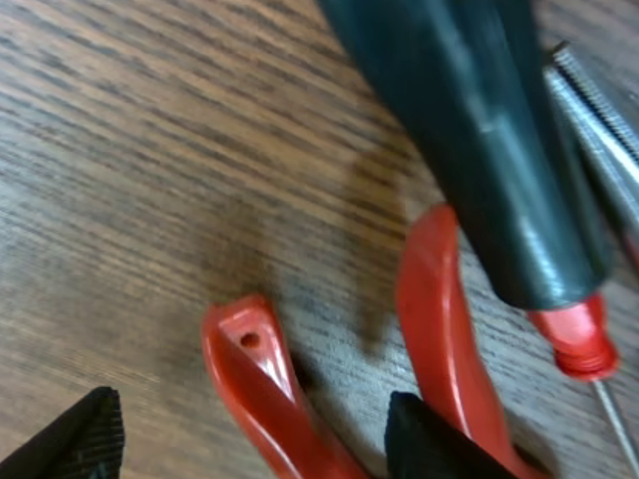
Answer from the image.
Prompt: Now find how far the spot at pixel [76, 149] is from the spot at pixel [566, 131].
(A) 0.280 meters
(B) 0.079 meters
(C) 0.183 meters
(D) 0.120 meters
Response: (B)

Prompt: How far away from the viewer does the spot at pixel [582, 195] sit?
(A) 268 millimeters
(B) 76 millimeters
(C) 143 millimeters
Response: (B)

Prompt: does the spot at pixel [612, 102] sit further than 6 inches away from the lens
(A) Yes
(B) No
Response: (B)

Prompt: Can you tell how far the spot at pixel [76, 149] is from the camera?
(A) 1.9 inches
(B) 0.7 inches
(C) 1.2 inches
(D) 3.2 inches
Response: (D)

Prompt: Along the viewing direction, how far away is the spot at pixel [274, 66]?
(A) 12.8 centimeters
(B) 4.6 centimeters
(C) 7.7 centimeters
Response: (C)

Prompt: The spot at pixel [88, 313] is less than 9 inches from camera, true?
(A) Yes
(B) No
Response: (A)

